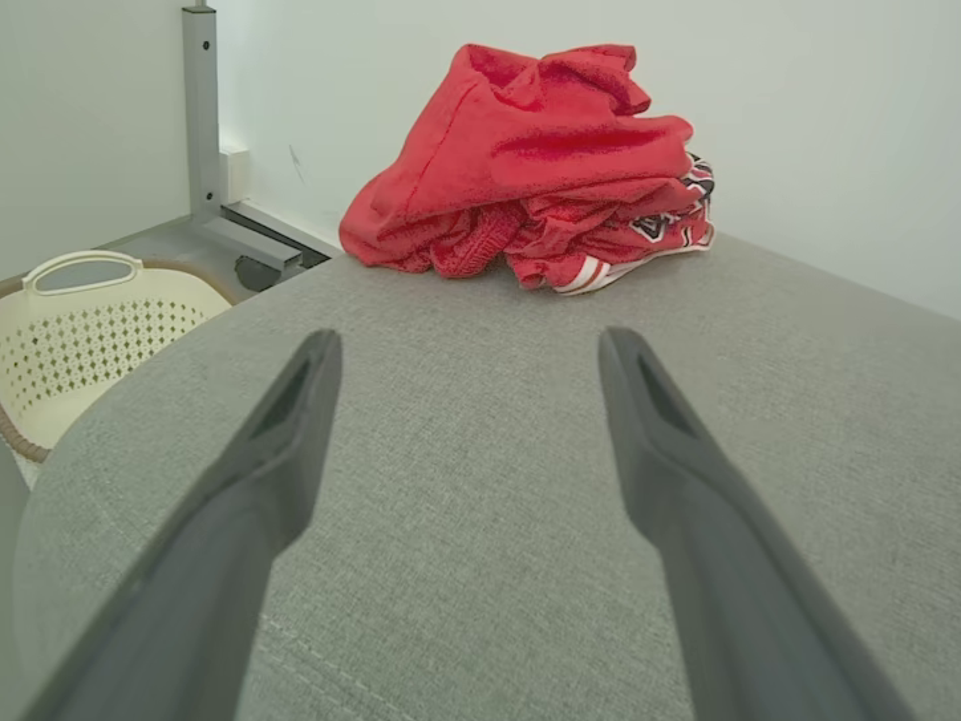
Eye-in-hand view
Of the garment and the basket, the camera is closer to the garment.
